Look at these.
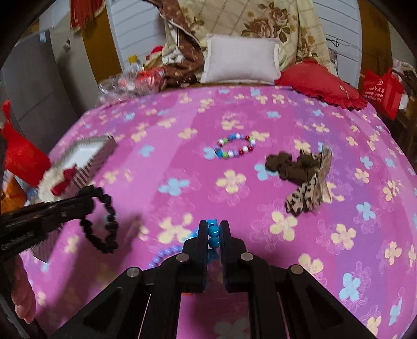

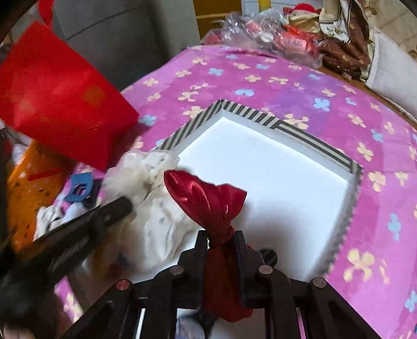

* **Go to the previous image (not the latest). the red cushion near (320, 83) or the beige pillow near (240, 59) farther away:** beige pillow
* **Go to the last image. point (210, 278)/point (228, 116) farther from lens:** point (228, 116)
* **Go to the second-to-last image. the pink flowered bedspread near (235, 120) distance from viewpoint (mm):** 345
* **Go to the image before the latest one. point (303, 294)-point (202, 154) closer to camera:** point (303, 294)
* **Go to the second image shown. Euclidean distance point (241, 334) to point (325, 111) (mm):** 375
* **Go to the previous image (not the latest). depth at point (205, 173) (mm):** 247
